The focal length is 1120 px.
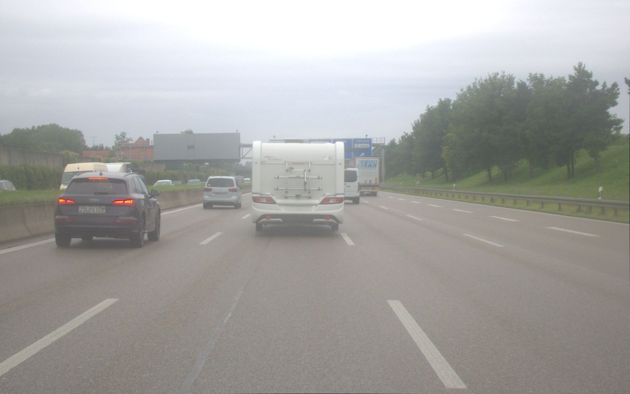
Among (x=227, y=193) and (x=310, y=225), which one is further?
(x=227, y=193)

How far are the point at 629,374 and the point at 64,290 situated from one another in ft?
27.8

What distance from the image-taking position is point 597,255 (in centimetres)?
2379

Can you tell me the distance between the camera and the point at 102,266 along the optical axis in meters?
19.1

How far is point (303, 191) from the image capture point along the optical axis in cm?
2852

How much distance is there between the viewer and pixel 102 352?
9956mm

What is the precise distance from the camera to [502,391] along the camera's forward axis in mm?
8224

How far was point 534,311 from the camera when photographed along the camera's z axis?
525 inches

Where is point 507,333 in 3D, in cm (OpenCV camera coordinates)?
(199, 143, 1152)

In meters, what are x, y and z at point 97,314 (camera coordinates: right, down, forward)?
(-2.40, 1.35, 12.54)

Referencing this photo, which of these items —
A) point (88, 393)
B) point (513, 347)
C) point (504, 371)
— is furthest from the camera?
point (513, 347)

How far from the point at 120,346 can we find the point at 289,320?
2526 millimetres

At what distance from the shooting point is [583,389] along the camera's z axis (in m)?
8.32

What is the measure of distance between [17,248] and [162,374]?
599 inches

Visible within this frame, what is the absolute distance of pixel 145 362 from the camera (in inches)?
369

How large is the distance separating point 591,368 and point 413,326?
2765 millimetres

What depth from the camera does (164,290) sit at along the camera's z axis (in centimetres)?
1553

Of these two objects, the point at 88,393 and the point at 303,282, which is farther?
the point at 303,282

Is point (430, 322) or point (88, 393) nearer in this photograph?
point (88, 393)

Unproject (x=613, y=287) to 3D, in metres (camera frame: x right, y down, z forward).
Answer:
(4.41, 1.38, 16.49)

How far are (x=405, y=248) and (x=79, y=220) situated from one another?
746cm

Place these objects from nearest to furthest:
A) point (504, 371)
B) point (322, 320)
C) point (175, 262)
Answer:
point (504, 371) → point (322, 320) → point (175, 262)

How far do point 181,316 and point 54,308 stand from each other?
179cm
